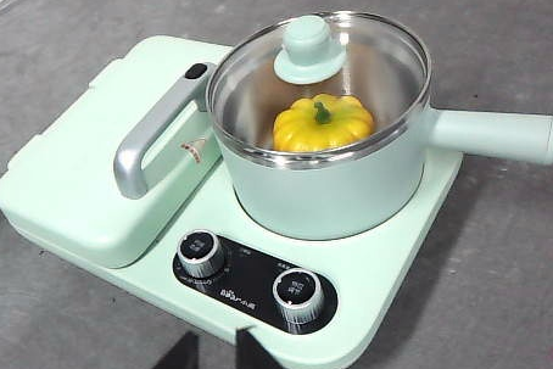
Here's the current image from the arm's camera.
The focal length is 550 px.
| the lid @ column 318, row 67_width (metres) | 0.101 |
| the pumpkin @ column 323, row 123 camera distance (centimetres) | 41.7 |
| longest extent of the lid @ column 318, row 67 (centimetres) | 15.2 |
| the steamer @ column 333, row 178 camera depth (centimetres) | 35.8 |
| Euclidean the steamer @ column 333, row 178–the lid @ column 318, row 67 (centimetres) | 7.6 |
